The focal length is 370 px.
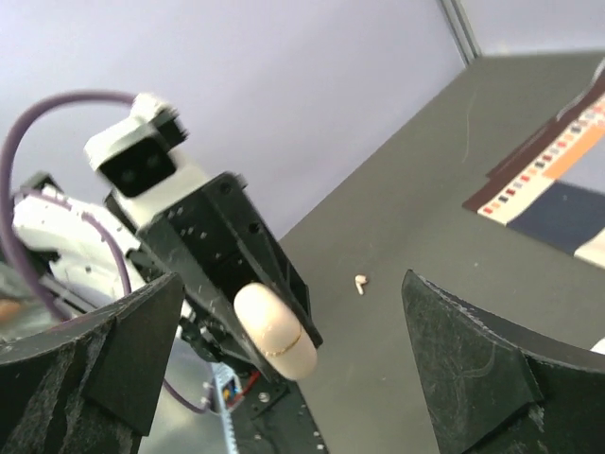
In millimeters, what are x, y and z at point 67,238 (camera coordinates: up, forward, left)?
(-10, 407, 260)

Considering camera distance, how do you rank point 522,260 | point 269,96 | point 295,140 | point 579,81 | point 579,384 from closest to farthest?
point 579,384 → point 522,260 → point 579,81 → point 269,96 → point 295,140

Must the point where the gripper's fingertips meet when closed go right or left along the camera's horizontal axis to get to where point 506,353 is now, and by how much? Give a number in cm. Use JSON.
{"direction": "right", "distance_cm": 4.6}

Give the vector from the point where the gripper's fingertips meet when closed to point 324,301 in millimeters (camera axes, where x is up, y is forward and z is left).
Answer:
(-95, 450, -40)

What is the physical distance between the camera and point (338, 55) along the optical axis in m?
0.765

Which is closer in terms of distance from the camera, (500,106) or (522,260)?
(522,260)

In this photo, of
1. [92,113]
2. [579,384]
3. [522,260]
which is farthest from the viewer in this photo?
[92,113]

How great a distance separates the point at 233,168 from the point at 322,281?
0.313m

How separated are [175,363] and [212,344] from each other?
278 millimetres

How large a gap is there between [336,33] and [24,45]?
21.59 inches

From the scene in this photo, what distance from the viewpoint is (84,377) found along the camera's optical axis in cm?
7.8

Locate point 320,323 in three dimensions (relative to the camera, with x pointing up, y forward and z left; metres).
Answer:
(-0.144, 0.569, -0.029)

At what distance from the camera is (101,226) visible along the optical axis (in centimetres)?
40.3

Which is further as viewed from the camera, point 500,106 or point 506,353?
point 500,106

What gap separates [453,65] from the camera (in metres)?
0.863

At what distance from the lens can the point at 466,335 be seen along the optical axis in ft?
0.305

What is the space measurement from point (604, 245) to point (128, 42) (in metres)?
0.750

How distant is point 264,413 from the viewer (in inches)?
20.14

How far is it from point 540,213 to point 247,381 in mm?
471

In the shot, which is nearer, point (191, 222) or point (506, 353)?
point (506, 353)

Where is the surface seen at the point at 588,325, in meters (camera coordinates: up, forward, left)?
(-0.091, 0.349, -0.273)

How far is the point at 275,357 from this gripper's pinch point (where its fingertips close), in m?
0.042

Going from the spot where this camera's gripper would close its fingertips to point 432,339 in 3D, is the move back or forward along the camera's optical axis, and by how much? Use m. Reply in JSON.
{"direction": "back", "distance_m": 0.033}

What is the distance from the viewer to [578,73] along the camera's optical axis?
58.9 cm

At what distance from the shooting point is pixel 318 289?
627 mm

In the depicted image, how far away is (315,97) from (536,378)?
776mm

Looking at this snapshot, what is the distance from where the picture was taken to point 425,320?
121 millimetres
